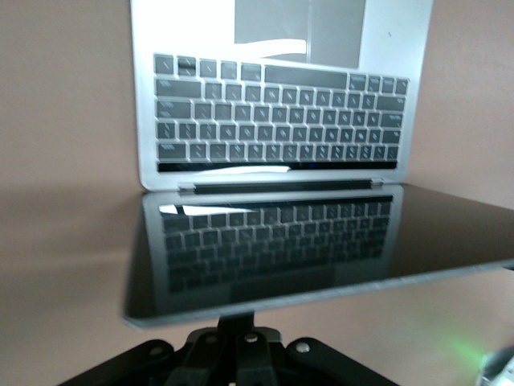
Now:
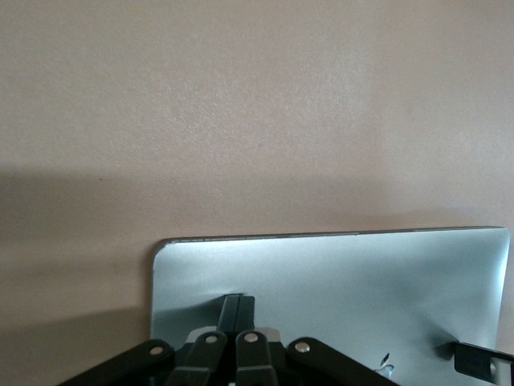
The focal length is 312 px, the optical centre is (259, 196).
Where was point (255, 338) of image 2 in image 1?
on the gripper
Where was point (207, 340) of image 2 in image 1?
on the gripper
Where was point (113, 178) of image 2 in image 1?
out of view
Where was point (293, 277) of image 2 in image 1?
out of view
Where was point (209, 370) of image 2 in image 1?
on the gripper
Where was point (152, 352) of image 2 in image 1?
on the gripper
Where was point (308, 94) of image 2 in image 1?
out of view
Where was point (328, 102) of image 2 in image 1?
out of view
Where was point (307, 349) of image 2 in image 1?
on the gripper
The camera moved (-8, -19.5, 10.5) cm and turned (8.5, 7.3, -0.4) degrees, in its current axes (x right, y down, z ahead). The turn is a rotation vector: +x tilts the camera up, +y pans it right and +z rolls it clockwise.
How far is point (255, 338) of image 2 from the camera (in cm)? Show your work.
Same point in image 1: it moves with the camera, so can't triangulate
Depth: about 11.7 cm
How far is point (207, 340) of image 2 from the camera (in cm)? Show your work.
Same point in image 1: it moves with the camera, so can't triangulate
Depth: about 11.7 cm
